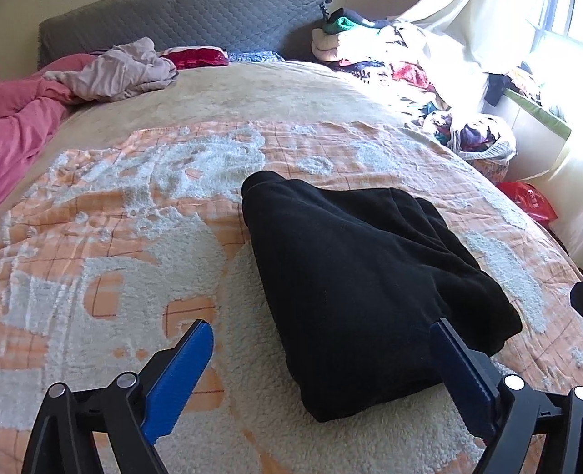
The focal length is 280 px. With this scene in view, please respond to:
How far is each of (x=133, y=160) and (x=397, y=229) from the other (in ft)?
1.391

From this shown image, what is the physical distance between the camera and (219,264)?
0.883ft

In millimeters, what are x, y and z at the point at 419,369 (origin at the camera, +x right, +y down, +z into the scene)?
(74, 78, 139)

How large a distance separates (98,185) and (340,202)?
0.361m

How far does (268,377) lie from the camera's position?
0.616 ft

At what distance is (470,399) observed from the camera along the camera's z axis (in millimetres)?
61

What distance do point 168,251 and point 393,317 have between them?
228 millimetres

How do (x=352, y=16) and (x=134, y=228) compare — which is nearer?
(x=134, y=228)

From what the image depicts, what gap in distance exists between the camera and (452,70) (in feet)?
4.386

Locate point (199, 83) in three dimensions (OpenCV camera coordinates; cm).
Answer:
(-36.6, -59.2, 93.3)

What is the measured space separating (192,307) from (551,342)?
397 mm

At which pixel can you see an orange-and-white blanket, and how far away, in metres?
[92, 250], 0.264 metres

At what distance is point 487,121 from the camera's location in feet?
3.976

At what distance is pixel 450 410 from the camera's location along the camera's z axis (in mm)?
165

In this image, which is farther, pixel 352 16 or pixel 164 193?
pixel 352 16

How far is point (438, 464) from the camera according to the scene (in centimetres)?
13.3

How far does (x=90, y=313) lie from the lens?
20.8 centimetres

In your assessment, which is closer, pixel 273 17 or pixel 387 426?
pixel 387 426
